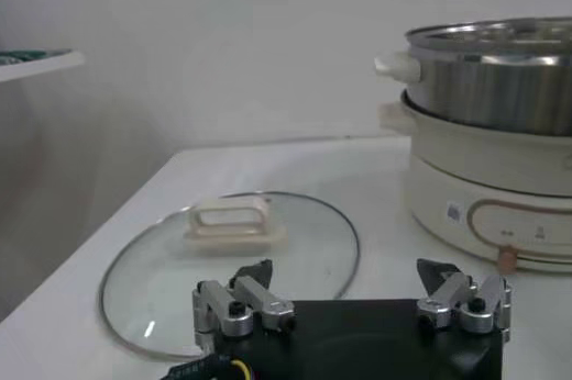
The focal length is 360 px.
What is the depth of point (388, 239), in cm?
42.8
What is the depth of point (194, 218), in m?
0.41
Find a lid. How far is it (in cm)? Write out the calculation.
Pixel: (177, 255)
Opposite edges: (104, 318), (346, 217)
Span in the image = √((346 − 104)² + (318 − 217)²) = 262 px
Actual span ≈ 28.3 cm
Distance = focal length × actual span ÷ span in the image = 360 × 28.3 ÷ 262 = 38.9 cm
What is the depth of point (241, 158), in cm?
68.9
